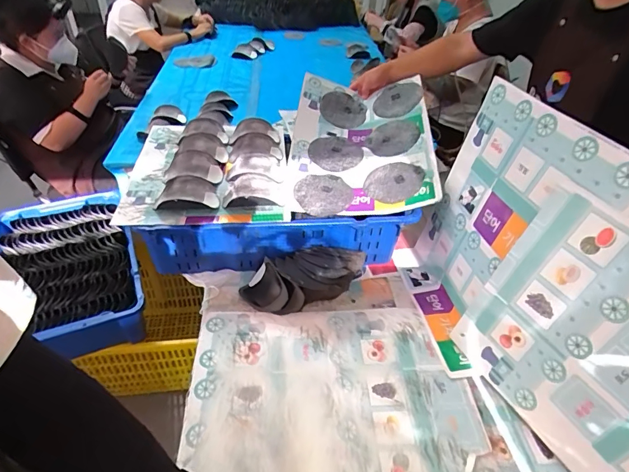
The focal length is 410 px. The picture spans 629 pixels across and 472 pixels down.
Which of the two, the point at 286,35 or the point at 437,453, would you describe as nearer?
the point at 437,453

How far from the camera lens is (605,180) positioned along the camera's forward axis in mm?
637

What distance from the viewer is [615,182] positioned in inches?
24.59

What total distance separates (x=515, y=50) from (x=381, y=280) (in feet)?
2.949

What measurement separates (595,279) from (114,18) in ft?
8.277

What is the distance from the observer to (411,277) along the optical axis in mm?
1041

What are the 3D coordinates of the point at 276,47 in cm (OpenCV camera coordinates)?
(-21.0, -105.0, 226.2)

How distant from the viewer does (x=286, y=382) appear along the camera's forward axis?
2.581 feet

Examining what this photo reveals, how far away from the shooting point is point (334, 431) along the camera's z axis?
2.359 ft

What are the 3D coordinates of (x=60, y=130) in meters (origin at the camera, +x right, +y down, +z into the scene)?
(-0.982, -0.410, 1.574)

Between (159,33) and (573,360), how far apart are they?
2.488 metres

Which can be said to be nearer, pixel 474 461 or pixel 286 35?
pixel 474 461

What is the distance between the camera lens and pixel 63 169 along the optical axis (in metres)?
1.638

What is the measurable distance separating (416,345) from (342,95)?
0.795m

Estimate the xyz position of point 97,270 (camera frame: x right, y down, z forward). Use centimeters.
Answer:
(-69.9, 11.2, 130.8)

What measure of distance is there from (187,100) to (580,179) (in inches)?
60.20

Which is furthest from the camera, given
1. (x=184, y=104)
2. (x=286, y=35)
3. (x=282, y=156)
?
(x=286, y=35)

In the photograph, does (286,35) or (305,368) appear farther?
(286,35)

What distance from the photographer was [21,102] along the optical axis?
1.539 metres

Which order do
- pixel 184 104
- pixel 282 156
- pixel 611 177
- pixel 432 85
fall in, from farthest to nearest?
pixel 432 85
pixel 184 104
pixel 282 156
pixel 611 177

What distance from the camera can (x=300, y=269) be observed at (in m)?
0.901

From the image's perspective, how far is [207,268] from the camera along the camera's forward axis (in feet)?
3.264

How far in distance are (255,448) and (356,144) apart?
82.3cm
